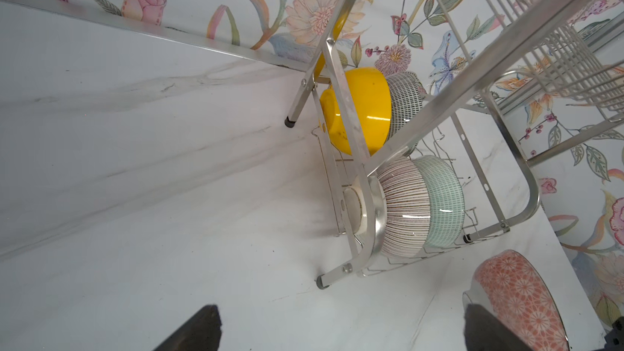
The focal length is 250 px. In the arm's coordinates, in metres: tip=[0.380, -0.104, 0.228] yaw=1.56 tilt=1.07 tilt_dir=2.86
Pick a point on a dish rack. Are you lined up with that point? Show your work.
Dish rack: at (536, 5)
Spot straight below the gripper: (247, 334)
Offset right in the image ≈ 0.059 m
Offset up in the image ≈ 0.115 m
Image right, in the arm's axes = (cos(yaw), sin(yaw)) = (cos(1.56), sin(1.56)) = (0.011, 1.000)
Image up, in the arm's axes = (-sin(yaw), cos(yaw)) = (-1.000, 0.011)
Move = offset right * image right + offset up * image up = 0.059 * (0.011, 1.000) + 0.115 * (-1.000, 0.011) = (-0.114, 0.060) m
Goal = tip + move = (0.380, -0.104) + (-0.114, 0.060) = (0.266, -0.044) m
Distance to move = sqrt((-0.114)^2 + 0.060^2) = 0.129 m
Lined up (within 0.02 m)? 0.129 >= 0.02, so no
